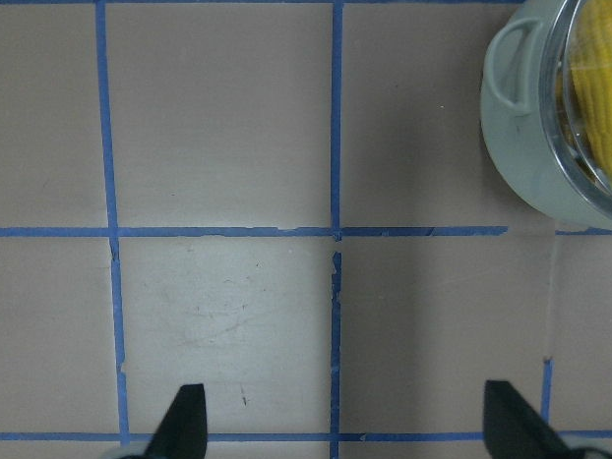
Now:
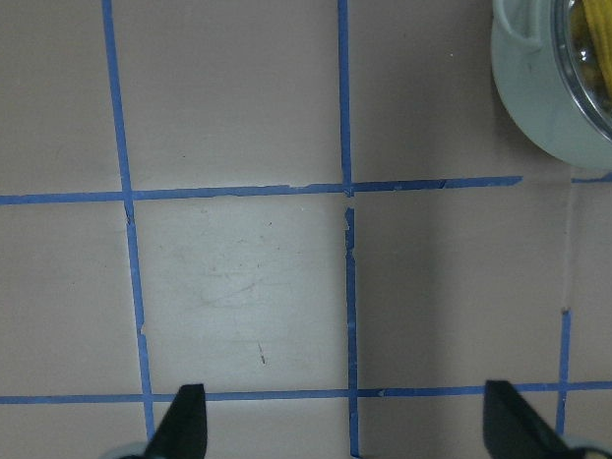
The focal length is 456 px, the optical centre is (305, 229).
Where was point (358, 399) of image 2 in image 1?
[339, 443]
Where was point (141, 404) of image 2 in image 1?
[118, 443]
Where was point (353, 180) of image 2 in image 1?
[341, 224]
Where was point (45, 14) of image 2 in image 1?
[38, 48]
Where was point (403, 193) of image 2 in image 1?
[391, 239]
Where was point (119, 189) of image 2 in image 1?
[105, 225]
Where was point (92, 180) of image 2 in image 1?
[78, 215]
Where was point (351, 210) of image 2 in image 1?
[338, 254]
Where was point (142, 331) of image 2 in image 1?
[121, 369]
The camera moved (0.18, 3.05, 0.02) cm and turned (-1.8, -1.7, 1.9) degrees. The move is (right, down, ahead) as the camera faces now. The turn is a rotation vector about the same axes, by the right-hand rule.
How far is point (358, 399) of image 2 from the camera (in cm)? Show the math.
Same point in image 1: (339, 443)
Lens distortion: small
With the camera's turn undone = (339, 443) rotated by (1.8, 1.7, -1.9) degrees = (359, 425)
Parallax in y = 425 − 399 = 26 px
Pixels from centre = 425 − 229 = 196 px
Depth = (focal length × move down − pixels from centre × move ahead) ÷ parallax = (456 × 3.05 − 196 × 0.02) ÷ 26 = (1390.8 − 3.92) ÷ 26 = 1386.88 ÷ 26 = 53.3 cm
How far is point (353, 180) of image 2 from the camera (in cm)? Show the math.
Same point in image 1: (341, 224)
Lens distortion: small
With the camera's turn undone = (341, 224) rotated by (1.8, 1.7, -1.9) degrees = (354, 208)
Parallax in y = 208 − 180 = 28 px
Pixels from centre = 208 − 229 = -21 px
Depth = (focal length × move down − pixels from centre × move ahead) ÷ parallax = (456 × 3.05 − (-21) × 0.02) ÷ 28 = (1390.8 − (-0.42)) ÷ 28 = 1391.22 ÷ 28 = 49.7 cm
